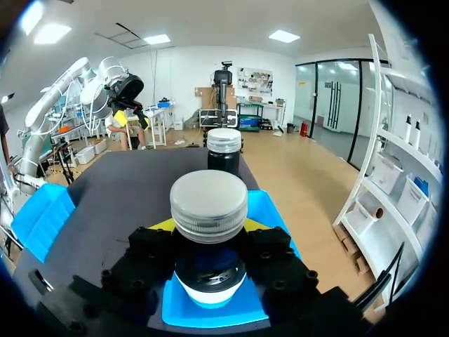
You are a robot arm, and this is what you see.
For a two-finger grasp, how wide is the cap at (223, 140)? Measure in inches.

~1.5 in

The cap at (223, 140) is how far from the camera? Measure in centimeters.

~16.1 cm

